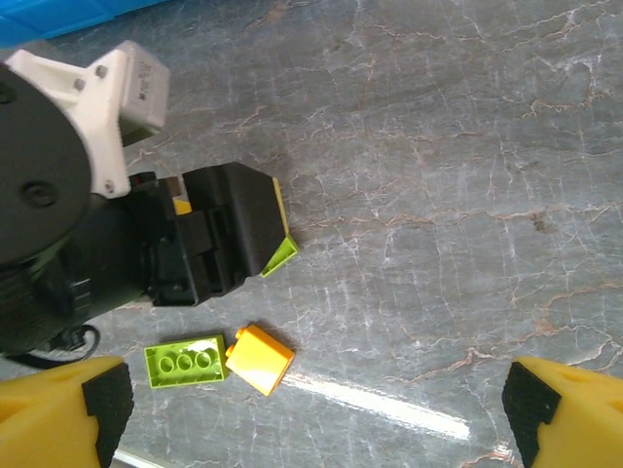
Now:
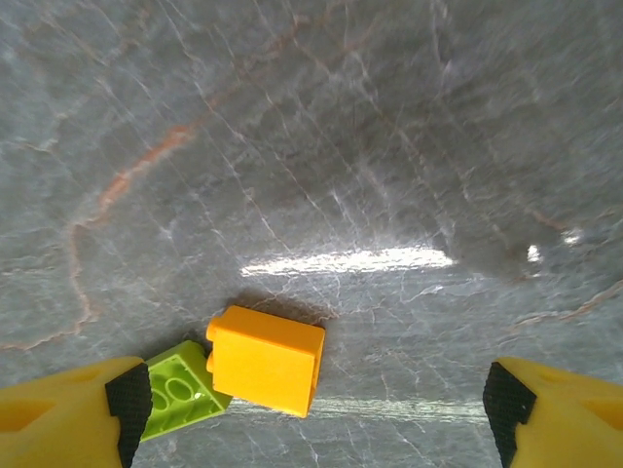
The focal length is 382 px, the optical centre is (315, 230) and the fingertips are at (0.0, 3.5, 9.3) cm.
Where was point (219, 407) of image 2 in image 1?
[222, 376]
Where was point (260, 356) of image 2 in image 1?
[260, 353]
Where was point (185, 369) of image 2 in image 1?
[213, 349]
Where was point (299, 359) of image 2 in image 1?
[280, 360]
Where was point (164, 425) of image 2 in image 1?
[179, 381]
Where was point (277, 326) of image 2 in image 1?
[274, 342]
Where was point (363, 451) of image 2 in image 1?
[284, 438]
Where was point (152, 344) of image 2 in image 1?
[194, 332]
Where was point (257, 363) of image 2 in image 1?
[257, 356]
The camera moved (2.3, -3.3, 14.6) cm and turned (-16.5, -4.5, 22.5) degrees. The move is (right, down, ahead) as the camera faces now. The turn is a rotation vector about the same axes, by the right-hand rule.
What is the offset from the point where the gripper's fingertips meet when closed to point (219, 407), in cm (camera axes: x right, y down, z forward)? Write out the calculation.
In image 1: (222, 376)
Lens distortion: small
Without the rotation = (222, 376) rotated by (16.5, 4.5, -22.5) degrees = (295, 278)
Shift in y = 278 - 407 = -129 px
Pixels from centre = 278 - 230 = 48 px
Depth = (focal length × move down - pixels from centre × move ahead) / shift = (382 × (-3.3) - 48 × 14.6) / (-129) = (-1260.6 - 700.8) / (-129) = -1961.4 / (-129) = 15.2 cm
Right of the camera = (x - centre x) × depth / focal length = (219 - 315) × 15.2 / 382 = -3.8 cm
Down from the camera = (y - centre y) × depth / focal length = (407 - 230) × 15.2 / 382 = 7.0 cm
Offset = (right, down, depth) - fingertips = (-3.8, 7.0, 15.2) - (0.0, 3.5, 9.3) = (-3.8, 3.5, 5.9) cm
Would the fingertips close on that exact spot? no
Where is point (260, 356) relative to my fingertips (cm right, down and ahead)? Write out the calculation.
In image 1: (260, 353)
Lens distortion: small
Without the rotation = (260, 353) rotated by (16.5, 4.5, -22.5) degrees = (319, 246)
Shift in y = 246 - 356 = -110 px
Pixels from centre = 246 - 230 = 16 px
Depth = (focal length × move down - pixels from centre × move ahead) / shift = (382 × (-3.3) - 16 × 14.6) / (-110) = (-1260.6 - 233.6) / (-110) = -1494.2 / (-110) = 13.6 cm
Right of the camera = (x - centre x) × depth / focal length = (260 - 315) × 13.6 / 382 = -2.0 cm
Down from the camera = (y - centre y) × depth / focal length = (356 - 230) × 13.6 / 382 = 4.5 cm
Offset = (right, down, depth) - fingertips = (-2.0, 4.5, 13.6) - (0.0, 3.5, 9.3) = (-2.0, 1.0, 4.3) cm
Would the fingertips close on that exact spot? no
